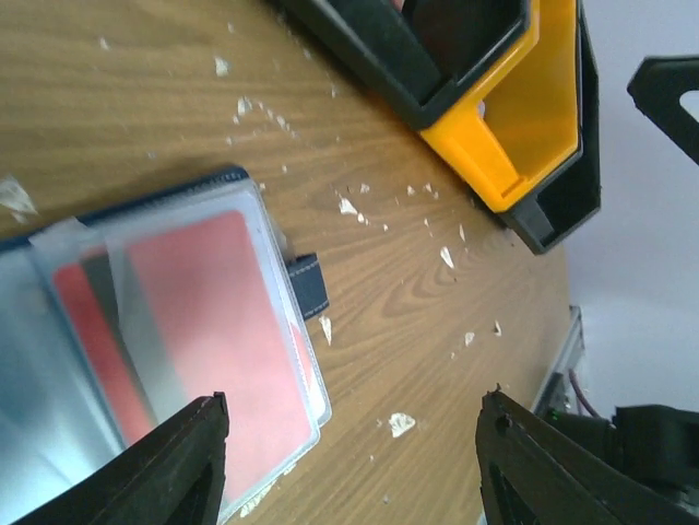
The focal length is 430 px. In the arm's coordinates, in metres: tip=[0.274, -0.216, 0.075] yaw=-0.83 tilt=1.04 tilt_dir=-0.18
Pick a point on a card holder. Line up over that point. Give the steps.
Card holder: at (67, 256)
Going straight down, the gripper lands at: (213, 396)
Gap right in the image ≈ -0.038 m
Gap up in the image ≈ 0.038 m
Image right, in the arm's axes = (cos(yaw), sin(yaw)) = (cos(-0.83), sin(-0.83)) = (0.675, -0.738)
Image up, in the arm's axes = (-sin(yaw), cos(yaw)) = (0.738, 0.675)
Move = gap right * image right + gap up * image up = -0.038 * (0.675, -0.738) + 0.038 * (0.738, 0.675) = (0.002, 0.054) m
Target = tip + move = (0.274, -0.216) + (0.002, 0.054) = (0.276, -0.162) m
Length of the move = sqrt(0.002^2 + 0.054^2) = 0.054 m
Lined up before the move (within 0.02 m)? 0.054 >= 0.02, so no
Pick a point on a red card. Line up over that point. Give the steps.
Red card: at (229, 317)
Going straight down, the gripper lands at: (213, 396)
Gap right in the image ≈ 0.005 m
Gap up in the image ≈ 0.023 m
Image right, in the arm's axes = (cos(yaw), sin(yaw)) = (cos(-0.83), sin(-0.83)) = (0.675, -0.738)
Image up, in the arm's axes = (-sin(yaw), cos(yaw)) = (0.738, 0.675)
Move = gap right * image right + gap up * image up = 0.005 * (0.675, -0.738) + 0.023 * (0.738, 0.675) = (0.020, 0.012) m
Target = tip + move = (0.274, -0.216) + (0.020, 0.012) = (0.294, -0.204) m
Length of the move = sqrt(0.020^2 + 0.012^2) = 0.023 m
Lined up before the move (within 0.02 m)? 0.023 >= 0.02, so no
